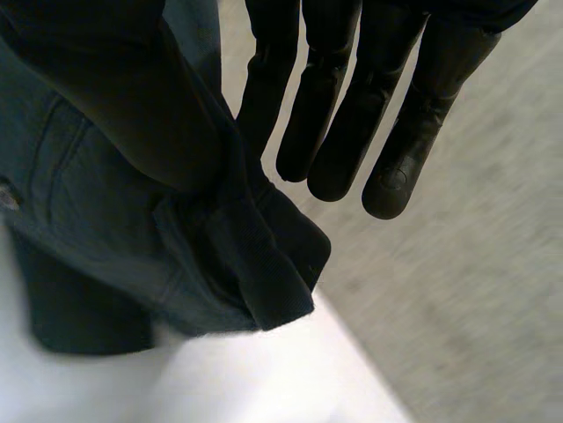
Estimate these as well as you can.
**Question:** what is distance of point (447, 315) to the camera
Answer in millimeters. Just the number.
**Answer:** 610

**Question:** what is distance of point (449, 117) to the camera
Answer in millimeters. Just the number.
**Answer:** 621

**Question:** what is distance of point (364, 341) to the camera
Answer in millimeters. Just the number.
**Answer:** 679

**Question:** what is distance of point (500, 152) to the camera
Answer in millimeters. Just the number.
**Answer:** 581

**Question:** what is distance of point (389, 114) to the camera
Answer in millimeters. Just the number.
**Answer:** 675

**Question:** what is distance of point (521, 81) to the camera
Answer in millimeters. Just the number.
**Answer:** 570

